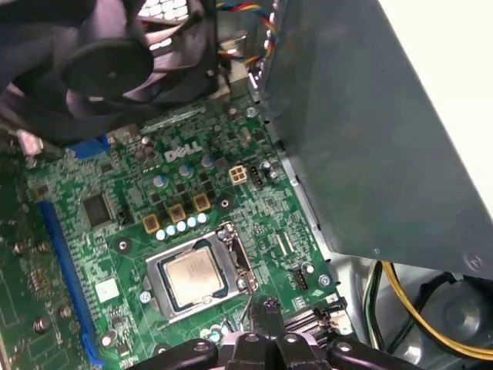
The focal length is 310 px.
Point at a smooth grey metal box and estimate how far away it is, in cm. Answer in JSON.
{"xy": [370, 138], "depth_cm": 12.0}
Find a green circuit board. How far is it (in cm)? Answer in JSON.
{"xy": [261, 216], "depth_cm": 21.8}
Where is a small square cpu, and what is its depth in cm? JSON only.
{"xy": [192, 276], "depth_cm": 20.2}
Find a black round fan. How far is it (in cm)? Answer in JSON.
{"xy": [115, 69], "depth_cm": 12.2}
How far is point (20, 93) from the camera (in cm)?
12.7
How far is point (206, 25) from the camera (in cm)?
12.9
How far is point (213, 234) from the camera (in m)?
0.21
